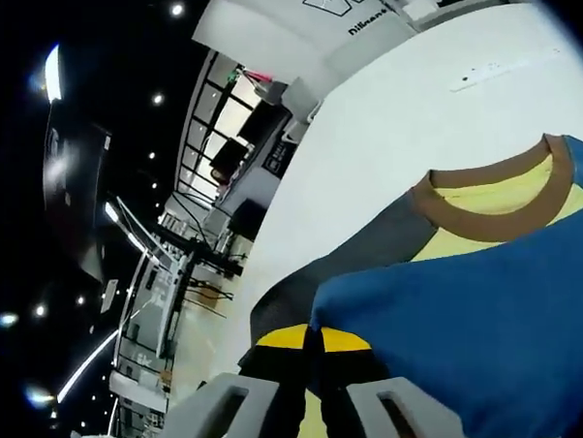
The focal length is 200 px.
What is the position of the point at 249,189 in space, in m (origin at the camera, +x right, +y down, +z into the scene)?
(-0.465, -0.327, 2.211)

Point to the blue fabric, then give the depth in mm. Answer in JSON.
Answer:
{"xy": [474, 322], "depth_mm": 64}

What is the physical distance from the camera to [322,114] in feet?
2.09

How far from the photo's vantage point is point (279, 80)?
2.00m

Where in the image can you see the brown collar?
(492, 200)

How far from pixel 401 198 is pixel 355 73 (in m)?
0.87

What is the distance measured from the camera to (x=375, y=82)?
41.2cm

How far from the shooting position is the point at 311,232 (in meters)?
0.28

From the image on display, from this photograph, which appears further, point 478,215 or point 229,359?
point 229,359

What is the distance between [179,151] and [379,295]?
5.24m

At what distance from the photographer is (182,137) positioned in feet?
12.66

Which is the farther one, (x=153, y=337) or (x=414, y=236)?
(x=153, y=337)

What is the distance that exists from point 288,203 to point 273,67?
226.3 centimetres

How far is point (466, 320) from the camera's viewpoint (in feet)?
0.23

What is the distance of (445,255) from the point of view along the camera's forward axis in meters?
0.10

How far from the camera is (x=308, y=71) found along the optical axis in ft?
6.03

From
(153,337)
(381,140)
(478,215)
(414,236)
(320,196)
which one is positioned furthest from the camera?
(153,337)

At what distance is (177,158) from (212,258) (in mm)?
4863

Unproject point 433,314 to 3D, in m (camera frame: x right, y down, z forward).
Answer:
(0.081, 0.055, 0.088)
